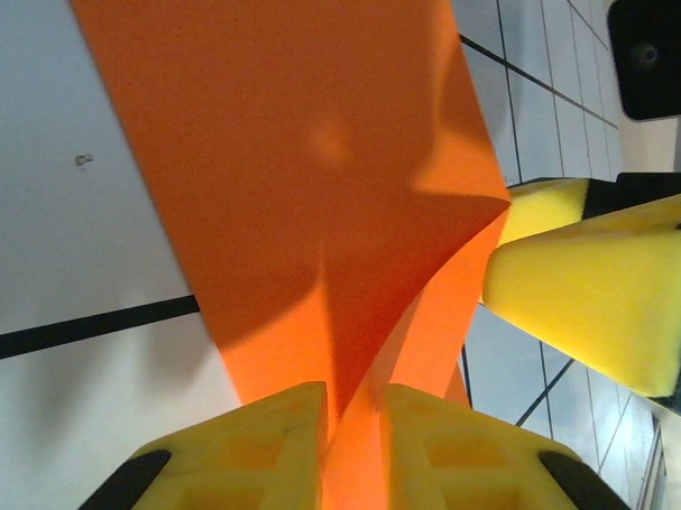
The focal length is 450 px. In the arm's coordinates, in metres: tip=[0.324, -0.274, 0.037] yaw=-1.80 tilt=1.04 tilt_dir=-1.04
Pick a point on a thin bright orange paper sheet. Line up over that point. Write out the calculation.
Thin bright orange paper sheet: pixel (298, 111)
Where the gripper would land: (269, 392)
Error right in the image ~ 0.004 m
Error up in the image ~ 0.076 m
Image right, in the arm's axes = (cos(yaw), sin(yaw)) = (cos(-1.80), sin(-1.80)) = (-0.227, -0.974)
Image up, in the arm's axes = (-sin(yaw), cos(yaw)) = (0.974, -0.227)
Move = error right * image right + error up * image up = 0.004 * (-0.227, -0.974) + 0.076 * (0.974, -0.227) = (0.073, -0.021) m
New position = tip + move = (0.324, -0.274) + (0.073, -0.021) = (0.397, -0.295) m
Length of the move = sqrt(0.073**2 + (-0.021)**2) = 0.076 m
Lined up to begin with (within 0.02 m)? 0.076 >= 0.02, so no
